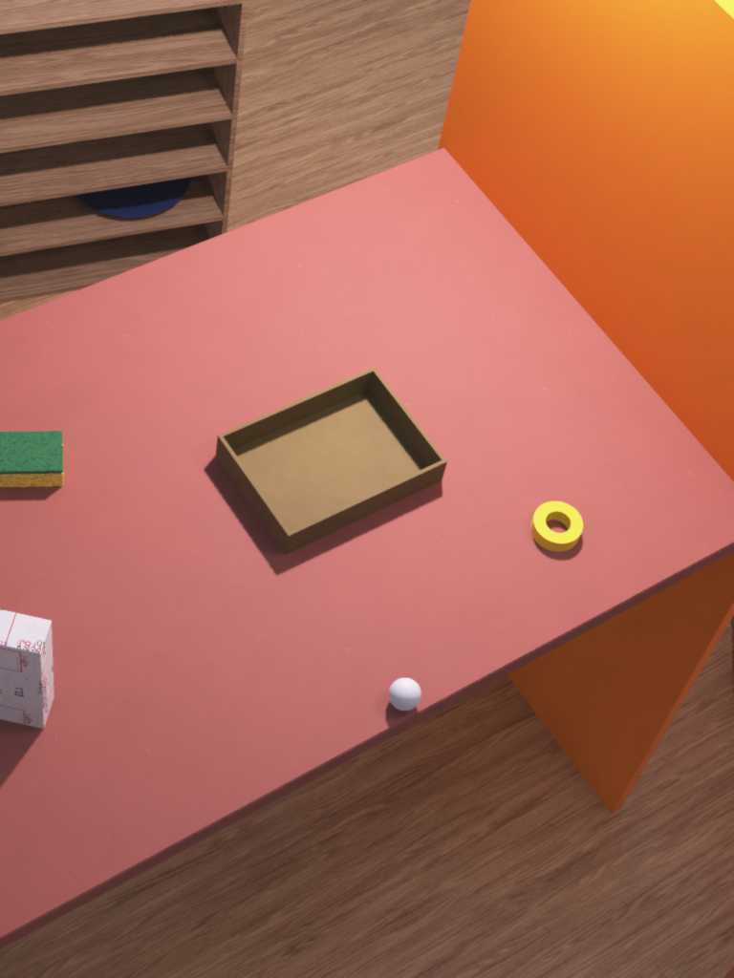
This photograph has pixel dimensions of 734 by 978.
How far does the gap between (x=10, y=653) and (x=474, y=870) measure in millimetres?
1231

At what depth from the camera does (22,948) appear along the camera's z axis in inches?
105.97

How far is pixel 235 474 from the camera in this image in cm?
216.3

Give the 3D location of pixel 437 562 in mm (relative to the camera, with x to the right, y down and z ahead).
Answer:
(84, 87, 2149)

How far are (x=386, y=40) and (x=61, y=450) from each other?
6.765 feet

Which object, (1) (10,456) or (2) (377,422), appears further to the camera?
(2) (377,422)

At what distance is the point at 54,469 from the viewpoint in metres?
2.114

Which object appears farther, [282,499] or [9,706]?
[282,499]

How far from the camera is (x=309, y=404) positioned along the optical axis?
7.286ft

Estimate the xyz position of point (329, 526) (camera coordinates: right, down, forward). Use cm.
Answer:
(-4.5, 4.5, 213.6)

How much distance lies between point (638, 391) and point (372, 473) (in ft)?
1.268

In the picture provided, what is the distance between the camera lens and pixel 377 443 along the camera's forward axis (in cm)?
223.3

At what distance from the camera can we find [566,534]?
2.172 metres

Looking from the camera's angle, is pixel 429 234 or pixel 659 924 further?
pixel 659 924

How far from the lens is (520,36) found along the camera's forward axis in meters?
2.279

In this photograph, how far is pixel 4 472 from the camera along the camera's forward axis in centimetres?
210.4

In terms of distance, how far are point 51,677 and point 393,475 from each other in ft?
1.684

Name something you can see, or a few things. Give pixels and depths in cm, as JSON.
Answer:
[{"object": "ball", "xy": [404, 693], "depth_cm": 200.3}]
